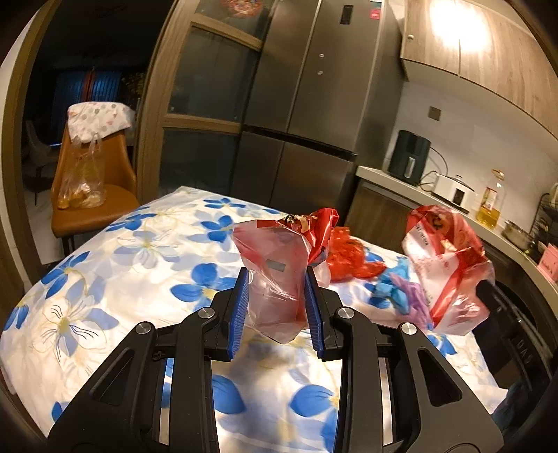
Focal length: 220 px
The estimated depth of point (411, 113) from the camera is 1.113 m.
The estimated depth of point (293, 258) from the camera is 0.120 m.
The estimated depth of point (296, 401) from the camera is 0.140 m.
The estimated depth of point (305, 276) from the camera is 0.112 m.
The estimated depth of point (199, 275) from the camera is 0.257 m.
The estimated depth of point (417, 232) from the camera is 0.194 m.
